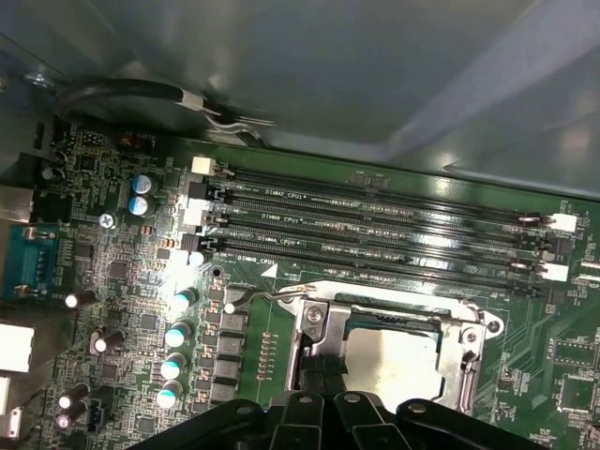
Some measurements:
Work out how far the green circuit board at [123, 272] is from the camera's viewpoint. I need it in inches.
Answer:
About 6.4 inches.
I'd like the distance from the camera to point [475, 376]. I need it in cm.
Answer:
That's 16.3 centimeters.
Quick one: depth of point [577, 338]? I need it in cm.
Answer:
Around 17.0 centimeters.
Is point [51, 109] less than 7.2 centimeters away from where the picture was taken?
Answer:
no
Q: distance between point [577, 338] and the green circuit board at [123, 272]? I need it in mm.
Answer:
It's about 209 millimeters.
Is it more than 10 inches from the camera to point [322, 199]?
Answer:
no
